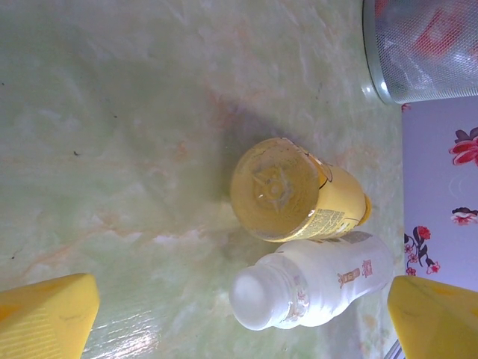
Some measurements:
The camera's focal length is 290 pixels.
### With the gripper camera view in mind, would the white cap at pixel column 259, row 297 be narrower than 6 cm? Yes or no?
yes

### vertically in the picture, does the yellow bottle at pixel column 289, row 196 go down or up to reach the white cap at pixel column 259, row 297?
down

### What should the robot do to move the white bottle at pixel column 302, row 284 to where the white cap at pixel column 259, row 297 is? Give the distances along the camera's left/right, up/down and forward/back. I need it in centimeters.
3.0 to the left, 0.4 down, 1.1 back

